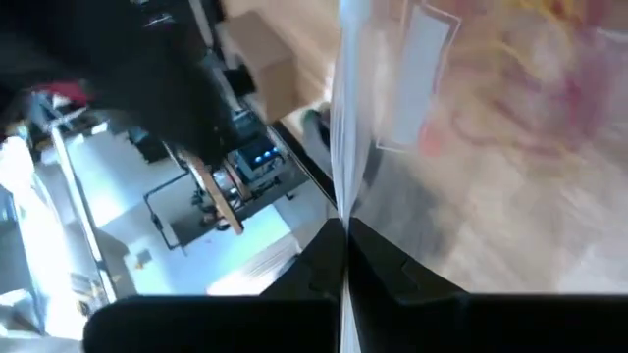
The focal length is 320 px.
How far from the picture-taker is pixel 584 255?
0.191 meters

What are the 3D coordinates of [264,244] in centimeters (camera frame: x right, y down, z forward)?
(-74.5, 94.3, 458.5)

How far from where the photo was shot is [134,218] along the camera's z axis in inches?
161.96

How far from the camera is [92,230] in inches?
145.75

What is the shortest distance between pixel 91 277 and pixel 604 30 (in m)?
4.273

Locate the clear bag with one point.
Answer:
(342,210)

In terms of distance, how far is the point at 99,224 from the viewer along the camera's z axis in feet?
12.975

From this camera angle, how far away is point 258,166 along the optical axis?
11.936 feet

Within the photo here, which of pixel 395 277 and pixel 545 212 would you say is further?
pixel 545 212

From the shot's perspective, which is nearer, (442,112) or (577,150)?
(577,150)

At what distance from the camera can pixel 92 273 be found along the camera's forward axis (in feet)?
11.141

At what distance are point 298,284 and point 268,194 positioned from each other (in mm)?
2200

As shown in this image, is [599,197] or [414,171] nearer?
[599,197]

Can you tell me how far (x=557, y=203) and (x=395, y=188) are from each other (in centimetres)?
17.0

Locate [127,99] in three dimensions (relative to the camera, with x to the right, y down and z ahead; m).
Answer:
(-0.065, -0.027, 0.108)

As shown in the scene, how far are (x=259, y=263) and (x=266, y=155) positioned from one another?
5.854 ft

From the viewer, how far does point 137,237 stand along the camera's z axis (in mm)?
4074

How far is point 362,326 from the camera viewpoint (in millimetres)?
80
